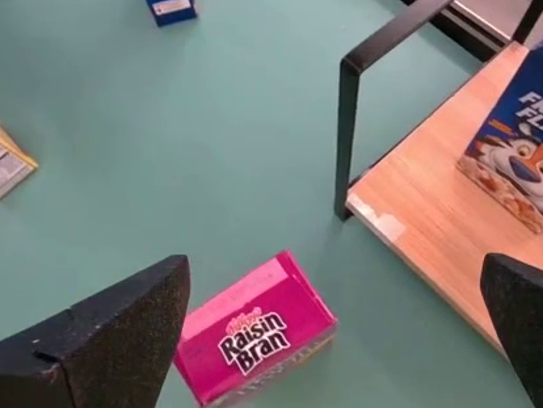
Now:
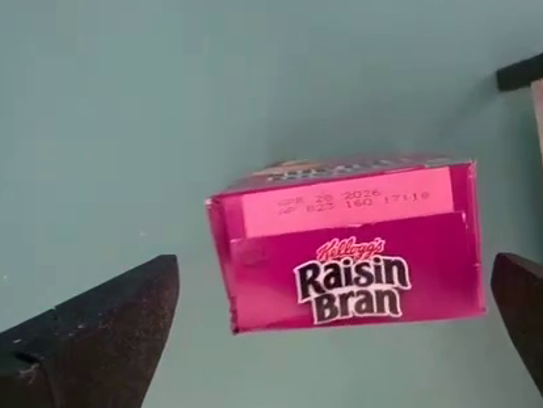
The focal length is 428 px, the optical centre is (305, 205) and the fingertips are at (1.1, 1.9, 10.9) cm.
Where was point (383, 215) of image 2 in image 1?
[252, 295]
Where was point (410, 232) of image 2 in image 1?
[271, 296]
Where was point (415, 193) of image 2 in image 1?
[264, 277]
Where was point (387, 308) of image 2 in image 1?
[279, 344]
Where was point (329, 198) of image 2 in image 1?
[222, 300]
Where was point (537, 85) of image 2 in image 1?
[347, 204]
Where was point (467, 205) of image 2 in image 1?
[296, 270]
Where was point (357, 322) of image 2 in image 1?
[266, 363]
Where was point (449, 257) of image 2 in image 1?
[298, 300]
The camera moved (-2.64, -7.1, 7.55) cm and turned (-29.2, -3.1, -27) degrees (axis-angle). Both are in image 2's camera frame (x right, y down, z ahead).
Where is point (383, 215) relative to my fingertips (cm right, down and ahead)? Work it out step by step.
In image 1: (252, 295)
Lens distortion: small
Without the rotation = (252, 295) rotated by (29.2, 3.1, 27) degrees = (290, 50)
Shift in y = 50 − 215 = -165 px
Pixels from centre = 50 − 205 = -155 px
Depth = (focal length × move down − pixels from centre × move ahead) ÷ shift = (428 × (-7.1) − (-155) × 7.55) ÷ (-165) = (-3038.8 − (-1170.25)) ÷ (-165) = -1868.55 ÷ (-165) = 11.3 cm
Right of the camera = (x − centre x) × depth ÷ focal length = (383 − 305) × 11.3 ÷ 428 = 2.1 cm
Down from the camera = (y − centre y) × depth ÷ focal length = (215 − 205) × 11.3 ÷ 428 = 0.3 cm
Offset = (right, down, depth) − fingertips = (2.1, 0.3, 11.3) − (1.1, 1.9, 10.9) = (1.0, -1.6, 0.4) cm
Between the fingers? maybe
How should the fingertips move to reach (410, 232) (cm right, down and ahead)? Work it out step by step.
In image 1: (271, 296)
Lens distortion: small
Without the rotation = (271, 296) rotated by (29.2, 3.1, 27) degrees = (307, 60)
Shift in y = 60 − 232 = -172 px
Pixels from centre = 60 − 205 = -145 px
Depth = (focal length × move down − pixels from centre × move ahead) ÷ shift = (428 × (-7.1) − (-145) × 7.55) ÷ (-172) = (-3038.8 − (-1094.75)) ÷ (-172) = -1944.05 ÷ (-172) = 11.3 cm
Right of the camera = (x − centre x) × depth ÷ focal length = (410 − 305) × 11.3 ÷ 428 = 2.8 cm
Down from the camera = (y − centre y) × depth ÷ focal length = (232 − 205) × 11.3 ÷ 428 = 0.7 cm
Offset = (right, down, depth) − fingertips = (2.8, 0.7, 11.3) − (1.1, 1.9, 10.9) = (1.7, -1.2, 0.4) cm
Between the fingers? maybe
